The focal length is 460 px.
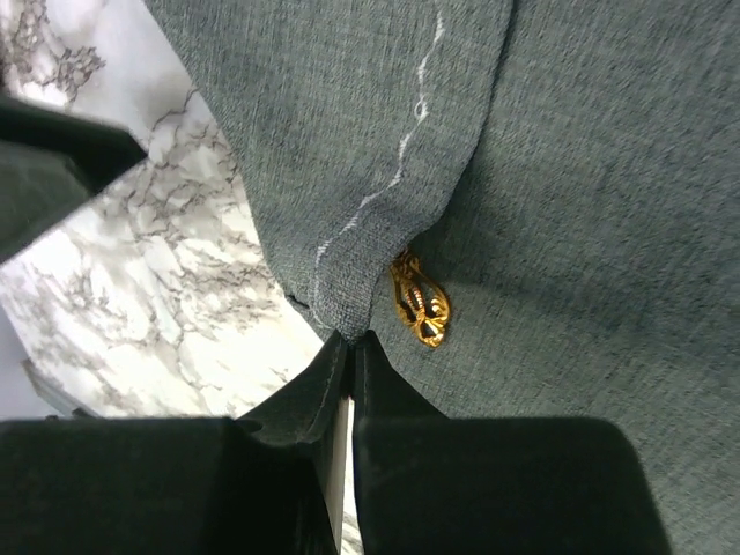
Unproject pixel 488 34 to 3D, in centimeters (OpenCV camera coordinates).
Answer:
(3.1, -6.7, 12.2)

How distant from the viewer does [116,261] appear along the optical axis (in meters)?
0.348

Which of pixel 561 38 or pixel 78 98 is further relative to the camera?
pixel 78 98

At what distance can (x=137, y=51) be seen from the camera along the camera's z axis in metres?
0.226

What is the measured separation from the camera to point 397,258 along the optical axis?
17.6cm

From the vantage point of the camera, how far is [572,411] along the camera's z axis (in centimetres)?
15.9

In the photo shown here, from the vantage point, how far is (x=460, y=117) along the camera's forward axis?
5.32 inches

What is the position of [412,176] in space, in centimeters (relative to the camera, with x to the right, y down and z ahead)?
(1.3, -3.4, 15.0)

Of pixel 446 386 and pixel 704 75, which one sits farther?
pixel 446 386

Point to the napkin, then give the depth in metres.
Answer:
[556, 172], 0.129 metres

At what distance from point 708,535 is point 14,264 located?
2.187ft

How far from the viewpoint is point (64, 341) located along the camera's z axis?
53.8cm

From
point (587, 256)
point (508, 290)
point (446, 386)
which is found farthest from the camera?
point (446, 386)

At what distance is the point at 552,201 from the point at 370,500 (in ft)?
0.399

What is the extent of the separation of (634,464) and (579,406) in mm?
139

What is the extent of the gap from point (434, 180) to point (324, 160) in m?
0.044

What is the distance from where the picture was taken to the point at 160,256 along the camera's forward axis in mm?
300

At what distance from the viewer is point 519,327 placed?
0.158 m
